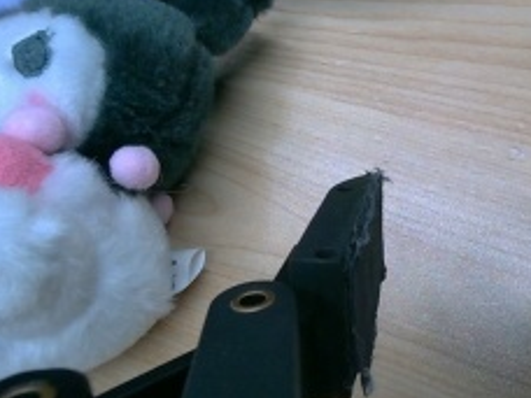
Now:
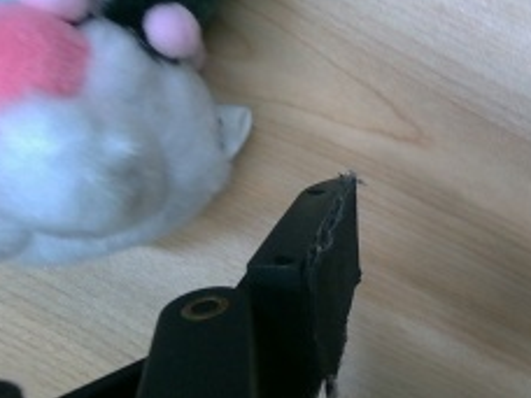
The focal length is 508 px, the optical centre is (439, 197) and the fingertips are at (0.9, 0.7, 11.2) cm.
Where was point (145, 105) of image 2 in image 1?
[91, 215]
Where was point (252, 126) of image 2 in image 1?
[205, 267]
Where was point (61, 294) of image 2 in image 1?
out of view
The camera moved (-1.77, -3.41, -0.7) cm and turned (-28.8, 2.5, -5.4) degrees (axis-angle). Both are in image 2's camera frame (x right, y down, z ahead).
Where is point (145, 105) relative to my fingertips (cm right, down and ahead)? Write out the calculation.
Match in image 1: (91, 215)
Lens distortion: small
With the camera's turn undone = (91, 215) rotated by (28.8, -2.5, 5.4) degrees = (18, -106)
Shift in y = -106 - 105 = -211 px
Pixels from centre = -106 - 197 = -303 px
Depth = (focal length * move down - pixels from centre * move ahead) / shift = (508 * (-3.41) - (-303) * (-0.7)) / (-211) = (-1732.28 - 212.1) / (-211) = -1944.38 / (-211) = 9.2 cm
Right of the camera = (x - centre x) * depth / focal length = (145 - 439) * 9.2 / 508 = -5.3 cm
Down from the camera = (y - centre y) * depth / focal length = (105 - 197) * 9.2 / 508 = -1.7 cm
Offset = (right, down, depth) - fingertips = (-5.3, -1.7, 9.2) - (0.9, 0.7, 11.2) = (-6.2, -2.4, -2.0) cm
Between the fingers? no
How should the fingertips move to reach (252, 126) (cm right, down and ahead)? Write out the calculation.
Match in image 1: (205, 267)
Lens distortion: small
With the camera's turn undone = (205, 267) rotated by (28.8, -2.5, 5.4) degrees = (166, -26)
Shift in y = -26 - 126 = -152 px
Pixels from centre = -26 - 197 = -223 px
Depth = (focal length * move down - pixels from centre * move ahead) / shift = (508 * (-3.41) - (-223) * (-0.7)) / (-152) = (-1732.28 - 156.1) / (-152) = -1888.38 / (-152) = 12.4 cm
Right of the camera = (x - centre x) * depth / focal length = (252 - 439) * 12.4 / 508 = -4.6 cm
Down from the camera = (y - centre y) * depth / focal length = (126 - 197) * 12.4 / 508 = -1.7 cm
Offset = (right, down, depth) - fingertips = (-4.6, -1.7, 12.4) - (0.9, 0.7, 11.2) = (-5.5, -2.4, 1.2) cm
Between the fingers? no
